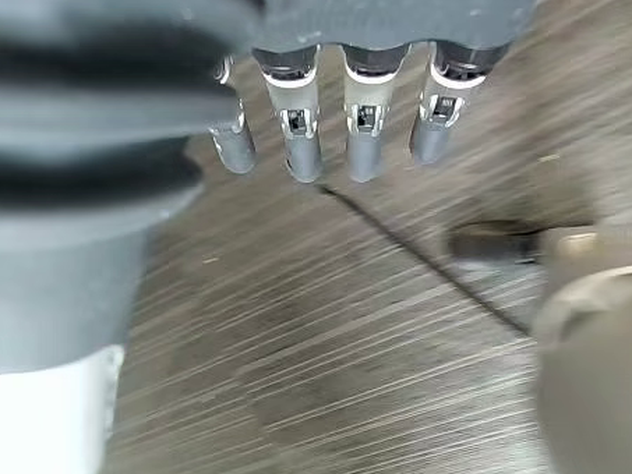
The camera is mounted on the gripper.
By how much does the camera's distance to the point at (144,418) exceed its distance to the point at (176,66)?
~751 millimeters

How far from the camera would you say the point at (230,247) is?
~712 millimeters

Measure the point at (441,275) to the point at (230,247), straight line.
~330 millimeters

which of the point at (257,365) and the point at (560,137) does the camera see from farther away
the point at (257,365)

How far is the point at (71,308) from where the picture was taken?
~70 millimeters

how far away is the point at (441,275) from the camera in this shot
~626 millimeters

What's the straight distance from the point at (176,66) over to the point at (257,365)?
~715 millimeters

